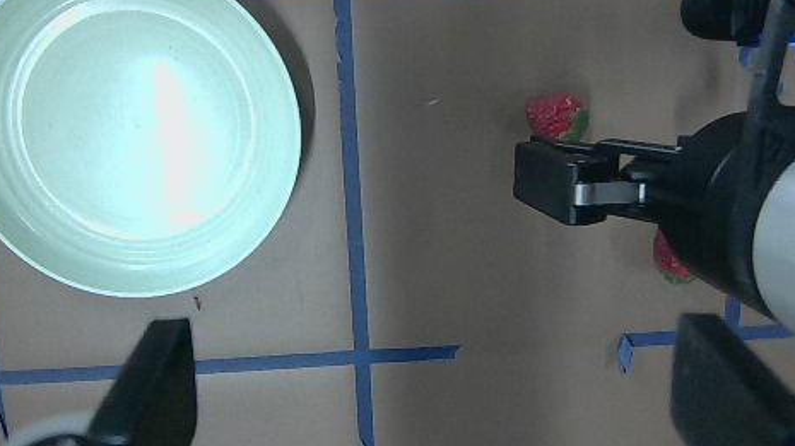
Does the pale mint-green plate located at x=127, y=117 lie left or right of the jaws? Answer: left
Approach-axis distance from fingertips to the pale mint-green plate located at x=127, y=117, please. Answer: 312 millimeters
